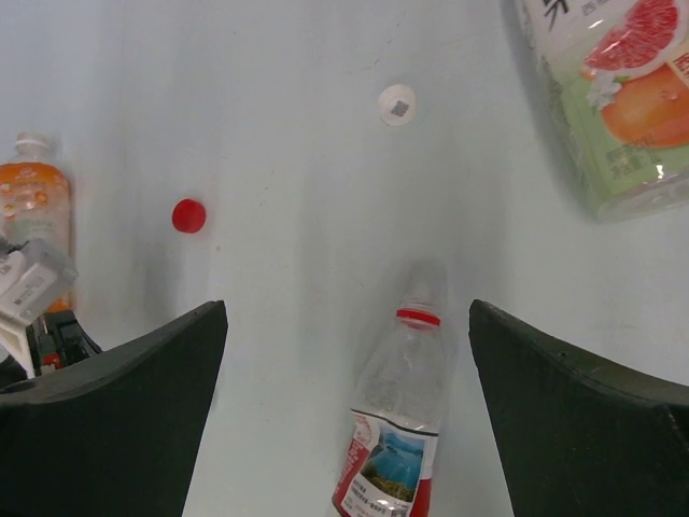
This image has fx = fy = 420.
If things can only be pushed rightward in the camera's view, which of the orange-liquid bottle at [34, 189] or the red cap at [190, 212] should be pushed to widen the gap between them?
=> the red cap
Is the x-value of the red cap at [190, 212] larger than that of the orange-liquid bottle at [34, 189] in the image?
=> yes
